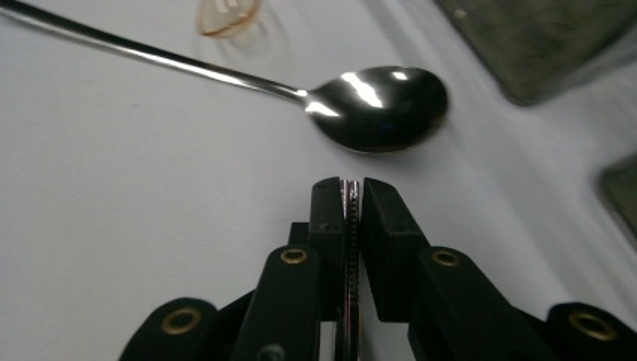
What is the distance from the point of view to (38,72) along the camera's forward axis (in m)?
0.127

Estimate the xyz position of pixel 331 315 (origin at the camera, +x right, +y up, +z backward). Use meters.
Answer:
(0.003, -0.029, -0.070)

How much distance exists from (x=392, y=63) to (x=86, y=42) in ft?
0.413

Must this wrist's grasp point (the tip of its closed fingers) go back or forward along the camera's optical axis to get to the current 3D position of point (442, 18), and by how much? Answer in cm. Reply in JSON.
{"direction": "forward", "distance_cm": 2.9}

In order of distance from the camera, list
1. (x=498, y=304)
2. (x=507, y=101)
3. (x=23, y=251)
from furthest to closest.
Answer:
(x=507, y=101)
(x=23, y=251)
(x=498, y=304)

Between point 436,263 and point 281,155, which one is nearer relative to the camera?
point 436,263

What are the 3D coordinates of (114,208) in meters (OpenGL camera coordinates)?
(-0.069, -0.009, -0.110)

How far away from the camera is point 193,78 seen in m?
0.129

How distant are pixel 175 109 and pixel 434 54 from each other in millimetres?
106

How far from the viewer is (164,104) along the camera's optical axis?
4.89 inches

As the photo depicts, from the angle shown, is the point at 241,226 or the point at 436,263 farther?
the point at 241,226

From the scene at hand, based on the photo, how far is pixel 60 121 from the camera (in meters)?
0.121

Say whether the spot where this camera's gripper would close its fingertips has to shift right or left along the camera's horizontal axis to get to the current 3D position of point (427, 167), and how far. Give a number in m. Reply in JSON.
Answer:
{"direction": "right", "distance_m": 0.031}

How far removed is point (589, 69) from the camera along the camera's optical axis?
0.118 meters

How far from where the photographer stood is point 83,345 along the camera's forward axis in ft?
0.314

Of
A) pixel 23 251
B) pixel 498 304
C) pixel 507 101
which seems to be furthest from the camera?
pixel 507 101

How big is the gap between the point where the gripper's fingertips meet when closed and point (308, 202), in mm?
12

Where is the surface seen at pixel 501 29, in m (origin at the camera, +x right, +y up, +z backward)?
(0.067, 0.055, -0.119)

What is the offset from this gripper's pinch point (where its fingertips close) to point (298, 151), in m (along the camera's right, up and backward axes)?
(-0.016, 0.017, -0.007)

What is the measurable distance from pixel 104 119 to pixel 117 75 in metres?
0.020

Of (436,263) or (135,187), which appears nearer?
(436,263)

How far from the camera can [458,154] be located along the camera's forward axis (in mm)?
121

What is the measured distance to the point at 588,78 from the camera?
129 mm

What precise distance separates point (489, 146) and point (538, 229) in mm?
34

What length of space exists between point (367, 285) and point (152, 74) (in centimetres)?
11.3

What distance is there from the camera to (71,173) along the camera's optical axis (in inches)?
4.47
